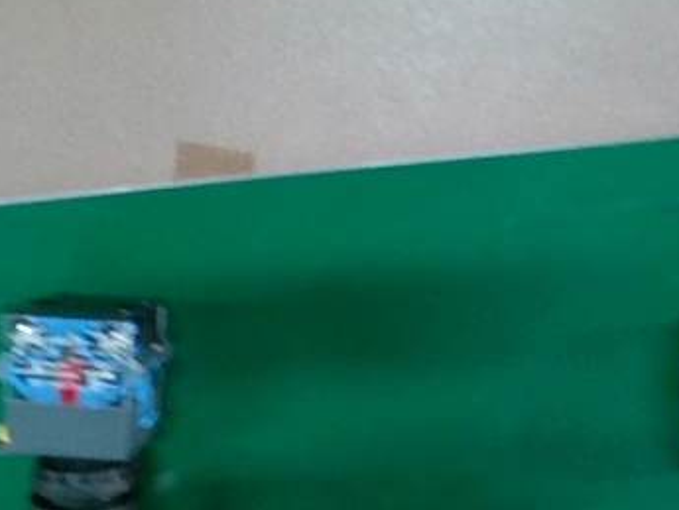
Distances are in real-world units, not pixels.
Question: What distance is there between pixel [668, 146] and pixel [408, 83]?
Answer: Approximately 10.4 centimetres.

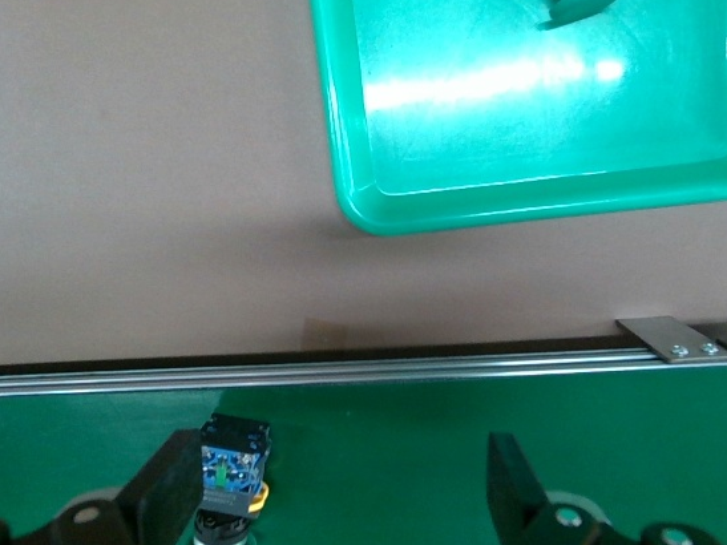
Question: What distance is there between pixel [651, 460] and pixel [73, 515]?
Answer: Approximately 26.3 centimetres.

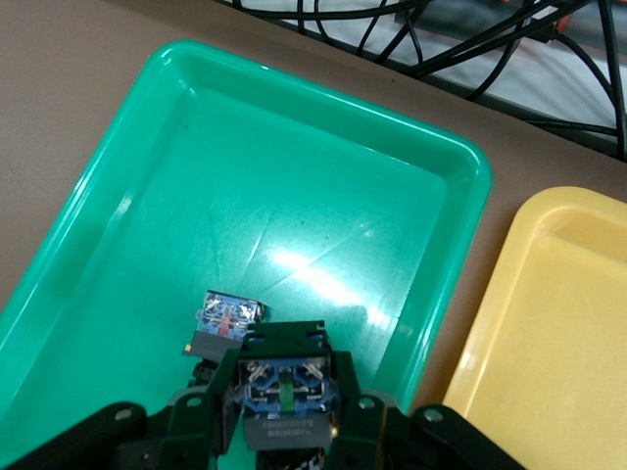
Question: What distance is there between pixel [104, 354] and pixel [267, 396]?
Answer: Approximately 17.2 centimetres.

